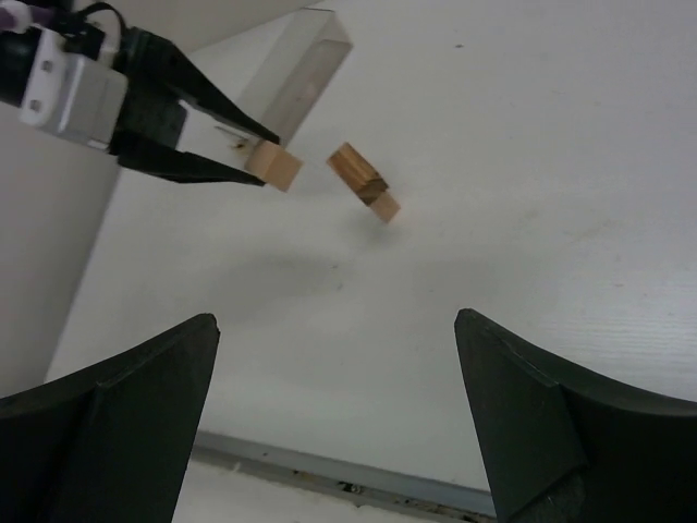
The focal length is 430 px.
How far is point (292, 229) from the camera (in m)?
0.563
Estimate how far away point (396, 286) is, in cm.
46.4
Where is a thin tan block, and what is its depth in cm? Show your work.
Pixel: (272, 163)
Endpoints: (253, 152), (295, 177)
Span in the image = √((295 − 253)² + (177 − 152)²) = 49 px
True span ≈ 3.9 cm
Depth = focal length × true span / span in the image = 430 × 3.9 / 49 = 34.2 cm
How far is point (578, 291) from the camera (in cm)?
38.0
